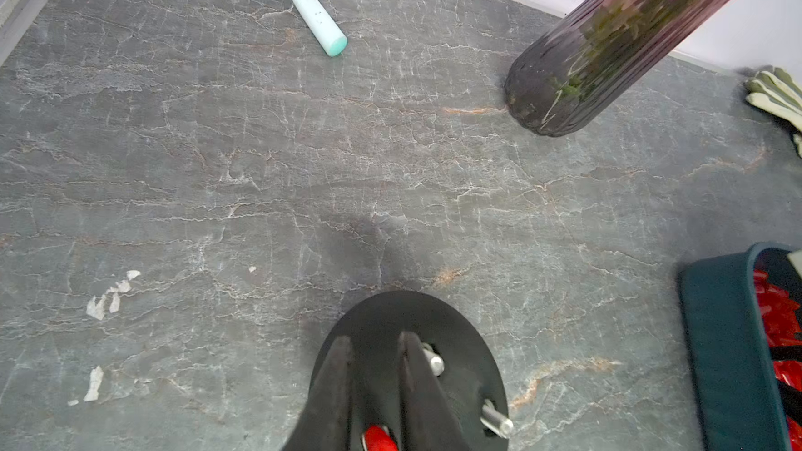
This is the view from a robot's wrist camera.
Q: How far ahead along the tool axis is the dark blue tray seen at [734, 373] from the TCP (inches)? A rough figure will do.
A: roughly 4in
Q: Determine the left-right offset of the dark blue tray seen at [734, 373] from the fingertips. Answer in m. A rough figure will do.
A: 0.32m right
